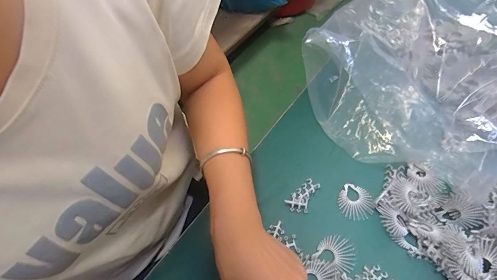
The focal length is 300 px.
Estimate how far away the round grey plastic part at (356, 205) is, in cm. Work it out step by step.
Endpoints: (353, 184), (353, 220)
True size ≈ 4.2 cm
Apparent size = 220 - 184 = 36 px
Depth = focal length × true size / apparent size = 300 × 4.2 / 36 = 35.0 cm
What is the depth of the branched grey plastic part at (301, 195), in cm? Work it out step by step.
Endpoints: (290, 211), (320, 184)
True size ≈ 4.7 cm
Apparent size = √((320 - 290)² + (211 - 184)²) = 40 px
Depth = focal length × true size / apparent size = 300 × 4.7 / 40 = 35.2 cm
